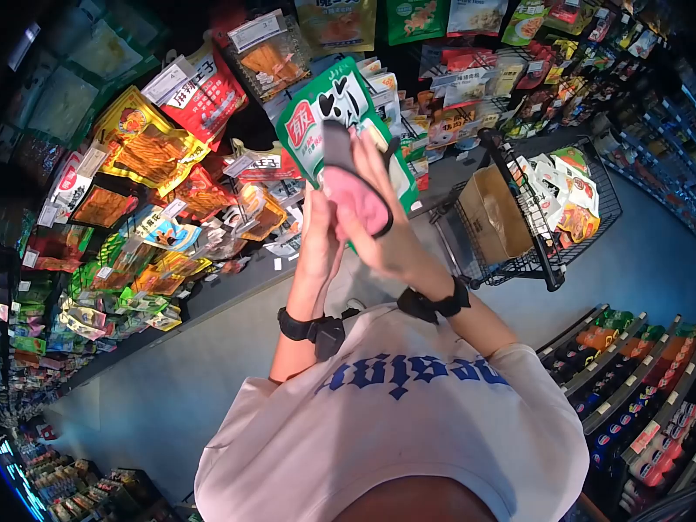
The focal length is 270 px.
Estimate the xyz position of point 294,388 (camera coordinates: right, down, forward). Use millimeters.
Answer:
(-73, 170, 324)

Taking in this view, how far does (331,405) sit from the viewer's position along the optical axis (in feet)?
0.845

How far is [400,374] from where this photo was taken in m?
0.289

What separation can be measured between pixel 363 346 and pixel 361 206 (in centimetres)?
22.2

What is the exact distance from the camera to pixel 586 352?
93.3 centimetres

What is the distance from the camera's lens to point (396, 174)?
1.209ft

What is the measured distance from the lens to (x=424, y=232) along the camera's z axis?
1.529m

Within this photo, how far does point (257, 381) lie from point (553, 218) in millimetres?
999

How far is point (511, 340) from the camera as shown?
1.197 ft

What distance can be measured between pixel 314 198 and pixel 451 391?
233mm

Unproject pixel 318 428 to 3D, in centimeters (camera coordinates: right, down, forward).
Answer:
(-3.1, 16.3, 22.3)

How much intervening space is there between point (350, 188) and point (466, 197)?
757 millimetres

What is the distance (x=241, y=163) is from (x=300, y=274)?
0.379m

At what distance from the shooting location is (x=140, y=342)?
162.2cm

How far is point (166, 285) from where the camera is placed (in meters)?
1.080

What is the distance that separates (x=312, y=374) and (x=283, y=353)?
52 millimetres

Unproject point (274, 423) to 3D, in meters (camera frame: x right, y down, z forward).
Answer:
(-0.082, 0.175, 0.244)

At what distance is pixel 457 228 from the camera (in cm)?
152.1
